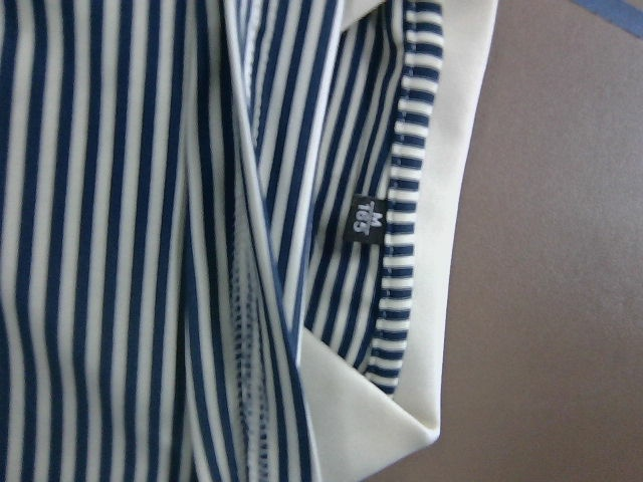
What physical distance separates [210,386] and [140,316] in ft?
0.09

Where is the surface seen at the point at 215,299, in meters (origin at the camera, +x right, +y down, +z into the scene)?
(-0.030, 0.017, 0.130)

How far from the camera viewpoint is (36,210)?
0.381ft

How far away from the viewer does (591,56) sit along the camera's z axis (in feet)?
0.58

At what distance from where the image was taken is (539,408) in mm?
189

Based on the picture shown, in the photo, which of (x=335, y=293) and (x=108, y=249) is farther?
(x=335, y=293)

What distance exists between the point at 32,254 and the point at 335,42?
98 mm

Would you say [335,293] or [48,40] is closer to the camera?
[48,40]

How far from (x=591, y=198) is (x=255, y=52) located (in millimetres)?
144

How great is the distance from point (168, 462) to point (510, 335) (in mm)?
129

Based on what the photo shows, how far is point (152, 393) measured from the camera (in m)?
0.13

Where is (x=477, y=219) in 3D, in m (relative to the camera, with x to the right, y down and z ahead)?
(0.056, -0.007, 0.168)

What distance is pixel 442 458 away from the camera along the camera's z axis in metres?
0.17

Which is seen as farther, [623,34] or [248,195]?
[623,34]

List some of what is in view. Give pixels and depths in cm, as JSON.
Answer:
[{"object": "collar", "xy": [403, 422], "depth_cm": 14.7}]

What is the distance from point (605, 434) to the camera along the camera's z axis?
0.21m

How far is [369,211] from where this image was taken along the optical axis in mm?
139

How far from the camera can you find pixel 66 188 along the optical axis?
118 mm
